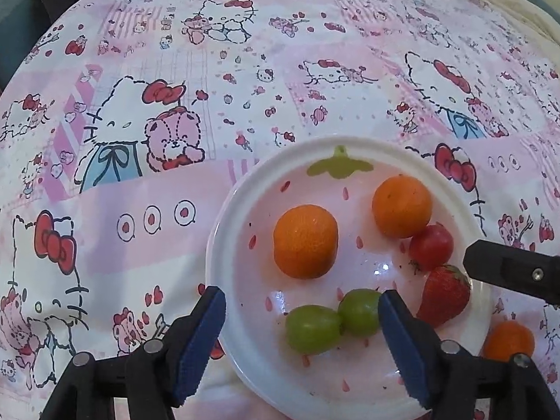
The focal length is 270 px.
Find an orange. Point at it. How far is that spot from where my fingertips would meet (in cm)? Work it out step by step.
Where the fingertips would meet: at (300, 293), depth ~ 13.1 cm
Orange: at (304, 235), depth ~ 14.5 cm
Forward = object depth - fingertip depth = 14.5 - 13.1 = 1.4 cm
Right of the fingertips ~ 0.2 cm
Down from the fingertips ~ -2.8 cm
Total distance = sqrt(forward**2 + right**2 + down**2) = sqrt(1.4**2 + 0.2**2 + (-2.8)**2) = 3.1 cm
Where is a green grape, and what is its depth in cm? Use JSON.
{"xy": [315, 328], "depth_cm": 13.7}
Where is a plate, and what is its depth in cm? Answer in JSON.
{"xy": [348, 387], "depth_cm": 14.2}
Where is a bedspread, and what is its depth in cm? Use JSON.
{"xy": [119, 138], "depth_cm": 16.3}
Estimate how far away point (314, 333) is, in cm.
13.6
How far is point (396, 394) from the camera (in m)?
0.137
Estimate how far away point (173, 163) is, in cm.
16.5
